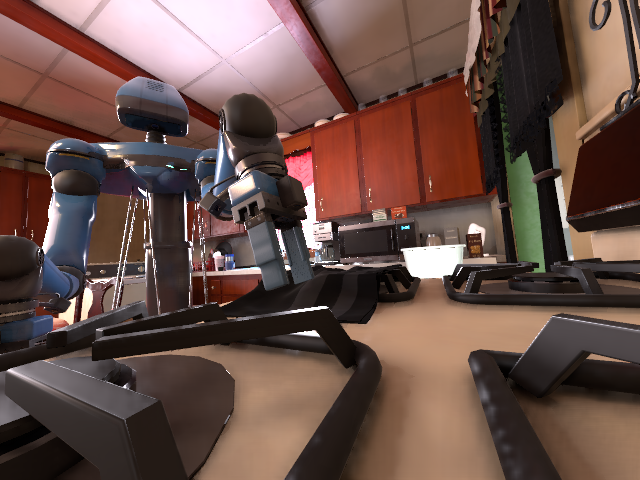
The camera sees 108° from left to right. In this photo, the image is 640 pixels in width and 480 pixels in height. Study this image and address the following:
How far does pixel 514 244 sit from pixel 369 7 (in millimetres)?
1628

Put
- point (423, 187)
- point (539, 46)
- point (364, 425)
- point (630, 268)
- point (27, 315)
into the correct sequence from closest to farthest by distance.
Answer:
point (364, 425) → point (630, 268) → point (27, 315) → point (539, 46) → point (423, 187)

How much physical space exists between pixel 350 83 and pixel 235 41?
955 mm

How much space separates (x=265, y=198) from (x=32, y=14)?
217.6 centimetres

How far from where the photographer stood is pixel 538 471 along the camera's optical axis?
2.06 inches

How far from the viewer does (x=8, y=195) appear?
258.2cm

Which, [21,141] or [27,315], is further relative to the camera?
[21,141]

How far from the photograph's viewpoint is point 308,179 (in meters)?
2.405

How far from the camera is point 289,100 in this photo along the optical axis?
7.190 feet

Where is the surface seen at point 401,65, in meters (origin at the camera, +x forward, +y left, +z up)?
(1.874, -0.657, 1.407)

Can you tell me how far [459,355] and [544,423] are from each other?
58 millimetres

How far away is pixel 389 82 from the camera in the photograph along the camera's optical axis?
6.730 ft

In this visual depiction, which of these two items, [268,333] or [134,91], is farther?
[134,91]

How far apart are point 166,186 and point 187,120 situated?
0.892ft

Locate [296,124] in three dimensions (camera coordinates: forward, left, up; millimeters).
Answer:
(2585, 261, 1284)

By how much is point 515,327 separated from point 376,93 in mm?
2493

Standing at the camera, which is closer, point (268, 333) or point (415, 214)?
point (268, 333)

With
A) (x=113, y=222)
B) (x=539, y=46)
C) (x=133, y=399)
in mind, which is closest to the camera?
(x=133, y=399)

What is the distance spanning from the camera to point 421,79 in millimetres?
2041

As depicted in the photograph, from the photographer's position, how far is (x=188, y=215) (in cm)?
304.8

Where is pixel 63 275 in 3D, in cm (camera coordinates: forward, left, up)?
(51.7, 57.0, -7.9)

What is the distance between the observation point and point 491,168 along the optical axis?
1322 millimetres

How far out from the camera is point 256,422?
0.093 meters
